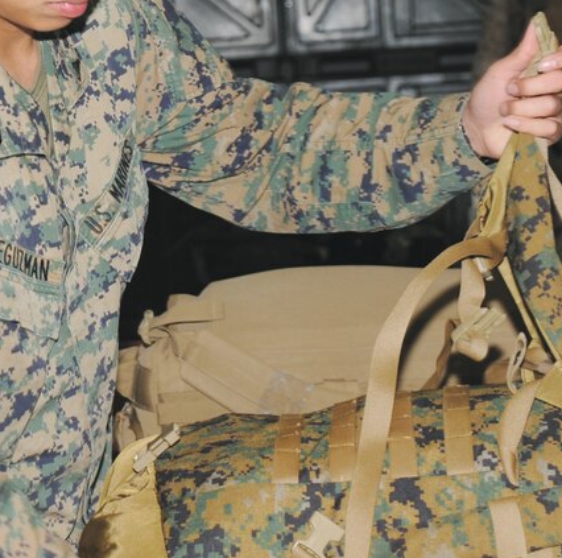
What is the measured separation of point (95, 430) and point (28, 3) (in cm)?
43

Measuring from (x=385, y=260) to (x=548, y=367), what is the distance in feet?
13.5

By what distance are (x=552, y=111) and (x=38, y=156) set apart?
0.51m

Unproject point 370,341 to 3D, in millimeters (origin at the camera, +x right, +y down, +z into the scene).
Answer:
(122, 85, 1955)

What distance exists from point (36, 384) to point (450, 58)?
606cm

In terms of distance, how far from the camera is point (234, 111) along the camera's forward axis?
1.55 metres

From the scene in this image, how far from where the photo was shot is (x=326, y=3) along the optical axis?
23.2ft

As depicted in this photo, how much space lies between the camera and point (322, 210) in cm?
157

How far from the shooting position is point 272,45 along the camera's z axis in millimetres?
7192

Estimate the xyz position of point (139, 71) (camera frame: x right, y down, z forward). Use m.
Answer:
(-0.14, -0.21, 1.44)

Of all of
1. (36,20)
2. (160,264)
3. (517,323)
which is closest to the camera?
(36,20)

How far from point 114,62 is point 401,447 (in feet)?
1.55

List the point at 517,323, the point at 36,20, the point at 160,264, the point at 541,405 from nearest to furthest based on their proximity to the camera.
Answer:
the point at 36,20 → the point at 541,405 → the point at 517,323 → the point at 160,264

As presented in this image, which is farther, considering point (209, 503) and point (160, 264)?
point (160, 264)

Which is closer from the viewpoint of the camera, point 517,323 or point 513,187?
point 513,187

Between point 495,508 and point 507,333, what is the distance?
676 mm

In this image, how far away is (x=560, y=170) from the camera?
4942 mm

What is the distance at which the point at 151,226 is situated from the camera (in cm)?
507

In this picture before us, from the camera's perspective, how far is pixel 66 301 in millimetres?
1277

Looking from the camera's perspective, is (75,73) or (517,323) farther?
(517,323)

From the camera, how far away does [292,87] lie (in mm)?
1601

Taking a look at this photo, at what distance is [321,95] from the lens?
1601 mm

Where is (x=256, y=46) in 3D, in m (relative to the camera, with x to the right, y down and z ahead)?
(-0.12, -1.18, 7.20)
